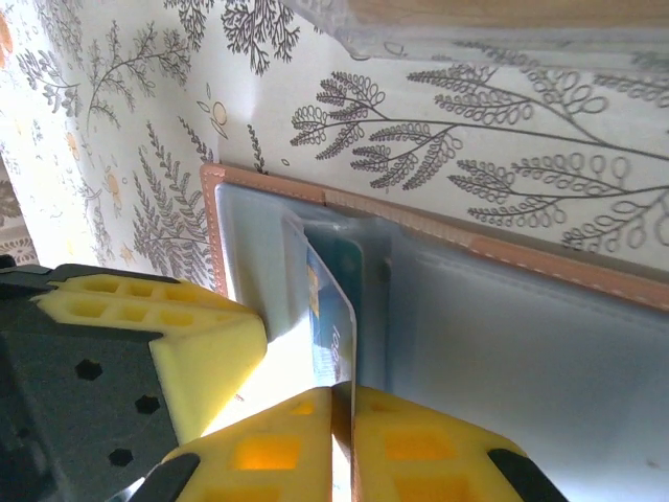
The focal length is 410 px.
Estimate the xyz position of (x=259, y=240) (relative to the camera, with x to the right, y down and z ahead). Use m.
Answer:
(-0.025, -0.003, 0.133)

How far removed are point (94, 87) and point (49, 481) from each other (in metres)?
0.172

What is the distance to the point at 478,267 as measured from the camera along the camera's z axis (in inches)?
3.28

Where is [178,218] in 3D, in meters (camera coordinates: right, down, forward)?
(-0.071, -0.014, 0.181)

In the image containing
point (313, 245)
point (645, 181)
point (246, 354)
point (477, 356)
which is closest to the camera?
point (645, 181)

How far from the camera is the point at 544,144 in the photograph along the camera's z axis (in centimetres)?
7.0

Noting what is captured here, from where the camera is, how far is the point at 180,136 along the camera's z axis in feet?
0.511

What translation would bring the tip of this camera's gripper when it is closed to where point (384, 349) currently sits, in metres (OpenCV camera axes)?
(0.011, -0.009, 0.015)

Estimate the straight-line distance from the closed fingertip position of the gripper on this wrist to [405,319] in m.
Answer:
0.025

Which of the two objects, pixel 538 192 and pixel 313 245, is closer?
pixel 538 192

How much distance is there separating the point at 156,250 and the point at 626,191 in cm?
20.4

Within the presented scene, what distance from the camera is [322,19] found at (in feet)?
0.305

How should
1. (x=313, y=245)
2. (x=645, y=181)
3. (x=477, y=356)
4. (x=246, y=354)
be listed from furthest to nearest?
(x=246, y=354), (x=313, y=245), (x=477, y=356), (x=645, y=181)

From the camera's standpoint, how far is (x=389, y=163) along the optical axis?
0.094m

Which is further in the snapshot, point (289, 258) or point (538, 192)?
point (289, 258)

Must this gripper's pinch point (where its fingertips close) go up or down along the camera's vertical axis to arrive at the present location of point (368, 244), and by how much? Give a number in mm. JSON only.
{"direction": "up", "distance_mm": 37}

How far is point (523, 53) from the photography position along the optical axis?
0.222 ft

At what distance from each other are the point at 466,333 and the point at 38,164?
0.379m

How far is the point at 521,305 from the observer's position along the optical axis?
7.9cm

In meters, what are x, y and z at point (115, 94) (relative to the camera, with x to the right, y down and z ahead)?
(-0.102, -0.071, 0.185)

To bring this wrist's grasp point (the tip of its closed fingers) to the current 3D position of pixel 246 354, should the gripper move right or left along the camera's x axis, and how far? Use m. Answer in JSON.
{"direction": "left", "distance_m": 0.030}

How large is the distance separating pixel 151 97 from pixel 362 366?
0.440 feet

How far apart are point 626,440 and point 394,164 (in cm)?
7.0

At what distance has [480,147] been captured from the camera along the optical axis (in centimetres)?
7.8

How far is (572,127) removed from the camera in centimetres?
6.6

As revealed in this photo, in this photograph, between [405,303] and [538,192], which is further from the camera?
[405,303]
